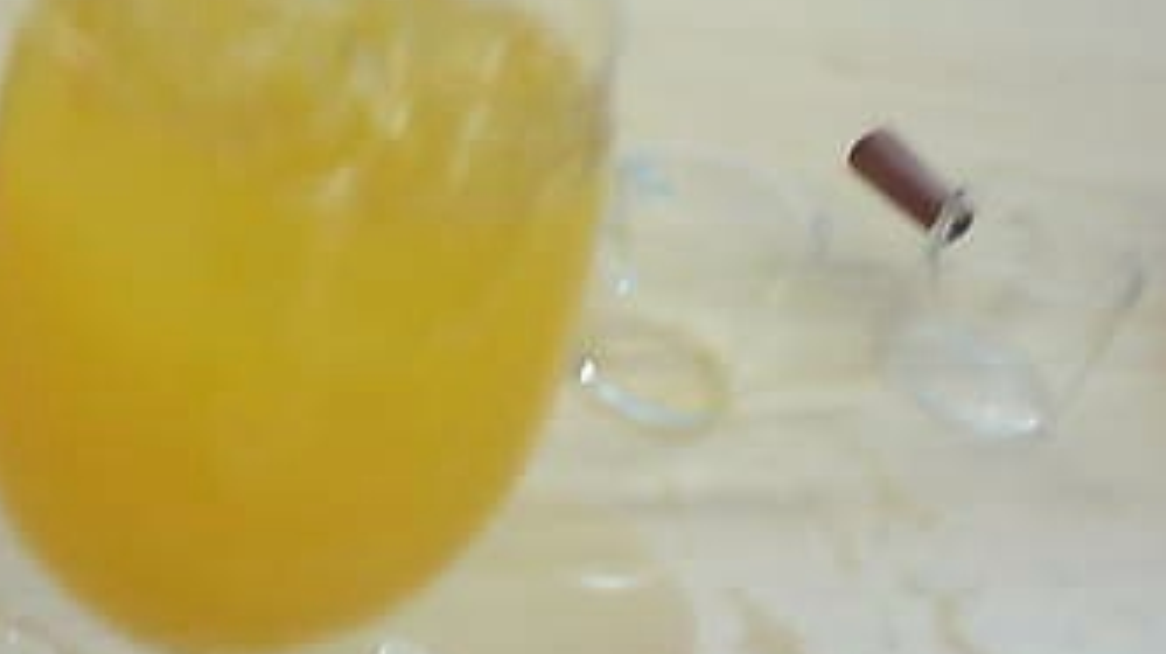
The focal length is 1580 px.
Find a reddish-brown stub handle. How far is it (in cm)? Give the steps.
Pixel: (884, 152)
Edges: (862, 139), (960, 229)
Apparent size = sqrt((960 - 862)**2 + (229 - 139)**2) = 133 px
Physical size ~ 4.5 cm
Distance from the camera = focal length * physical size / apparent size = 1580 * 4.5 / 133 = 53.5 cm
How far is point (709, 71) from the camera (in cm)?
65.2
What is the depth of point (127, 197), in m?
0.165
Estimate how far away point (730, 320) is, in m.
0.500
